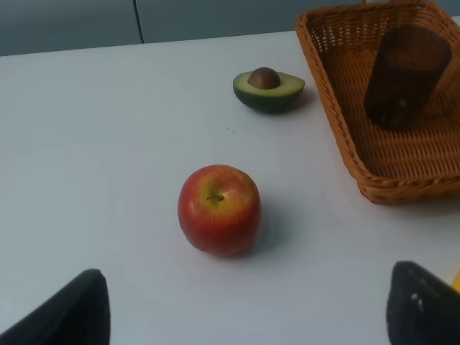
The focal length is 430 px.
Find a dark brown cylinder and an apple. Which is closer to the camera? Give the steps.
Dark brown cylinder: at (402, 75), depth ≈ 43.2 cm
Apple: at (219, 208), depth ≈ 37.6 cm
Comparison: 37.6 < 43.2
Answer: apple
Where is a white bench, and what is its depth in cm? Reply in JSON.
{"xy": [93, 144], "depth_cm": 50.1}
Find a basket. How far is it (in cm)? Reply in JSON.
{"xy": [344, 136], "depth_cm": 42.7}
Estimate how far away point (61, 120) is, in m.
0.52
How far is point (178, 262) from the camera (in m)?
0.41
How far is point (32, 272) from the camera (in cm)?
40.7
